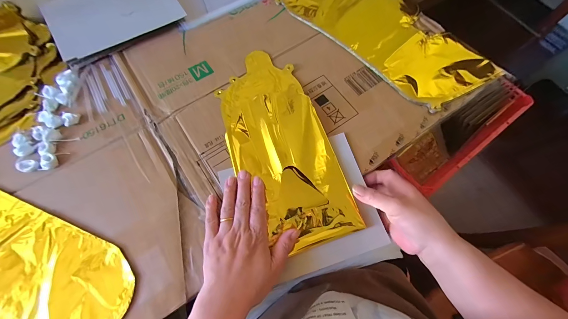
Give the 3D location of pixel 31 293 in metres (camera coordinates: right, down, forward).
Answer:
(-0.297, 0.157, 0.286)

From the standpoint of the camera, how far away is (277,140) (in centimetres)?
35.3

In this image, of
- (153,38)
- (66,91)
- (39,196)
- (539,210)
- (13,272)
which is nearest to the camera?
(13,272)

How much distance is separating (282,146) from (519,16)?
2.06 m

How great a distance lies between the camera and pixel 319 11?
1.461 feet

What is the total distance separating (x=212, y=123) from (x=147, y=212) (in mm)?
154

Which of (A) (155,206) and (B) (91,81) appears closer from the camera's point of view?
(A) (155,206)

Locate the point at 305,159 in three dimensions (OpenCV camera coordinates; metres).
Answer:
(0.031, 0.000, 0.344)

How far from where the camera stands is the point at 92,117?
1.258ft

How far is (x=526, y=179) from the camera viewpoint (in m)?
1.33

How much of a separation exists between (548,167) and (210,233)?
176.9cm

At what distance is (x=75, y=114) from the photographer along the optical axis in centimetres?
37.6

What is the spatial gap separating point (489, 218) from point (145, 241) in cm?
147.6

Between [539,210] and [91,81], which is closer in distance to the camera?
[91,81]

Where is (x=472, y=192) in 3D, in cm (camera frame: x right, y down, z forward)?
(94.0, 16.3, 121.2)

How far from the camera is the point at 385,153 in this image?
1.169 feet

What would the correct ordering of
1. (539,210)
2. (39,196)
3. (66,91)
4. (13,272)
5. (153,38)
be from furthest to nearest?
(539,210)
(153,38)
(66,91)
(39,196)
(13,272)

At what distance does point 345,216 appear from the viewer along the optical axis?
32.4 cm

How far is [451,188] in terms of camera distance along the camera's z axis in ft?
4.09

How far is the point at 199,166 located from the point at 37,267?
0.733 ft

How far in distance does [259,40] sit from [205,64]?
0.10 meters

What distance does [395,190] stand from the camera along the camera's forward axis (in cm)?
31.8
